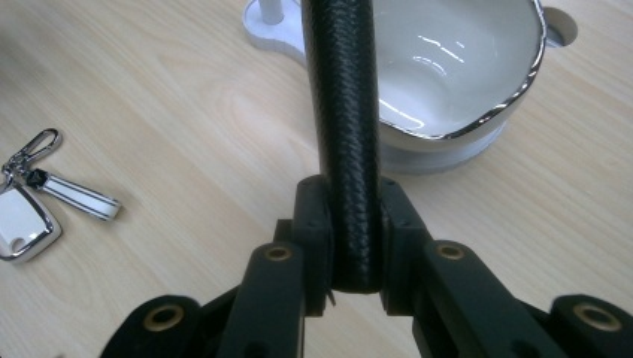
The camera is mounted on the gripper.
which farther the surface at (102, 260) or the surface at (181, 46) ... surface at (181, 46)
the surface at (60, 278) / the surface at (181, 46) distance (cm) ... 23
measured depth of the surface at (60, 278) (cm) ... 25
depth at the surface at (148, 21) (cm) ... 32
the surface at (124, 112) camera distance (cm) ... 29
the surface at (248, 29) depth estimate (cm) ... 30
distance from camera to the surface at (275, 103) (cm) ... 29
